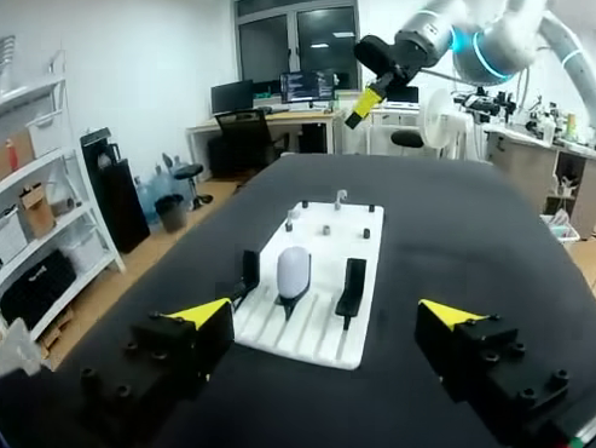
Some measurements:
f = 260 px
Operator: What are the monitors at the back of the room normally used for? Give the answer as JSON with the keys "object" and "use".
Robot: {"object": "monitor", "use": "displaying output from a computer"}
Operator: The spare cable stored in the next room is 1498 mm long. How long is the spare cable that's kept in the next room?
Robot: 1498 mm
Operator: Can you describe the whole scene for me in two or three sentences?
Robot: A dark table fills the foreground, with a white board on it carrying black holders, a pale rounded object and some small pegs. Open gripper jaws with yellow tips show at the lower edges, and a robot arm hangs in from the upper right. Behind the table is a room with desks, computer monitors, chairs, white shelves and a window.
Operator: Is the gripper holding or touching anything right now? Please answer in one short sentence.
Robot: No, the gripper's jaws are open and not holding anything.
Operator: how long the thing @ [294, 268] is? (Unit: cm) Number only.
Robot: 5.3
